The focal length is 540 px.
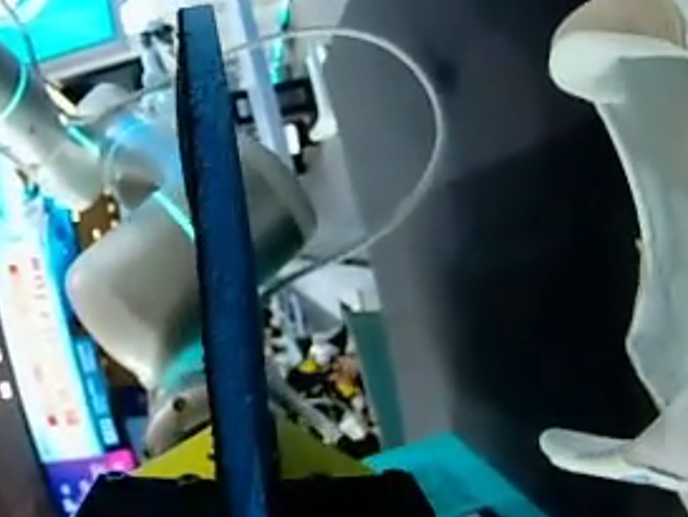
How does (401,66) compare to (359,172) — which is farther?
(359,172)

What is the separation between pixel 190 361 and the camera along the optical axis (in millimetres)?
334

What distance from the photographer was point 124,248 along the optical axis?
321 millimetres

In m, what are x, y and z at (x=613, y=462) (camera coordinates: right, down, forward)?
(0.066, 0.049, 0.109)

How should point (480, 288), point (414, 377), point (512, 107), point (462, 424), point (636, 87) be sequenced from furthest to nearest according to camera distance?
point (414, 377) > point (462, 424) > point (480, 288) > point (512, 107) > point (636, 87)

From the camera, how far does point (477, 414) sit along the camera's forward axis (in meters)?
0.633

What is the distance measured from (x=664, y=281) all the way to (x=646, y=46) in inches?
3.29

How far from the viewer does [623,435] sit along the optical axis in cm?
34.0

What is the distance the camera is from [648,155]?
17.2 cm

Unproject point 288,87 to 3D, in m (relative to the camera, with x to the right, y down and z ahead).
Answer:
(-0.335, -1.082, 3.242)

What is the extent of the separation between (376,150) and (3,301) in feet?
21.552

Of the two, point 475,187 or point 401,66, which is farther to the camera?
point 401,66

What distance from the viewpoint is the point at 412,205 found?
68.8 cm

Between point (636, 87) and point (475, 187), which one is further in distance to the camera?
point (475, 187)

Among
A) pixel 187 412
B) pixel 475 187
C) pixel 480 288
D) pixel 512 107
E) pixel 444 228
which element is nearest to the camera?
pixel 187 412

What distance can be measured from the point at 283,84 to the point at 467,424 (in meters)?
2.953

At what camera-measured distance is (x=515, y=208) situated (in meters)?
0.441

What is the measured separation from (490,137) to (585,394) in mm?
231

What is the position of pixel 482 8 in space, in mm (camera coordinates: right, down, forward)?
(119, -198, 391)

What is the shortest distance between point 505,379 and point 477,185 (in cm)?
20.4

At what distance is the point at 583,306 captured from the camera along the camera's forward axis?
1.223ft

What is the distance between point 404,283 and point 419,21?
0.431m

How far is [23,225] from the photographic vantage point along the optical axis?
5703 mm
